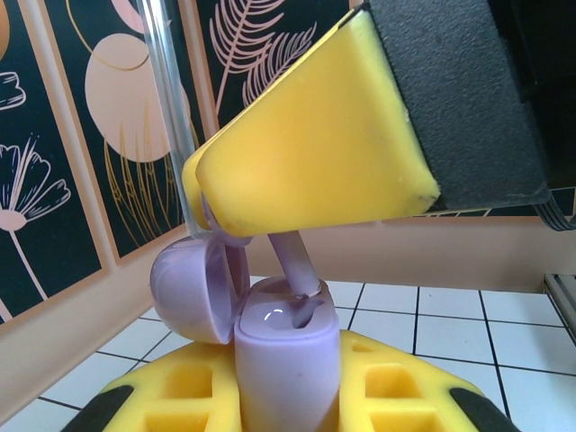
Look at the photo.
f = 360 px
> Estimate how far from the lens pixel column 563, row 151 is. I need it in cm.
8.2 centimeters
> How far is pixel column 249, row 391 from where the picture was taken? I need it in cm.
6.8 centimeters
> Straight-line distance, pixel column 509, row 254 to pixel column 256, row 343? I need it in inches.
28.4 inches
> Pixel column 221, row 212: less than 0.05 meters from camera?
no
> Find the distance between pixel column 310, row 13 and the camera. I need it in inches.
25.5 inches
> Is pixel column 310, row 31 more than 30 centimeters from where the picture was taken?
yes
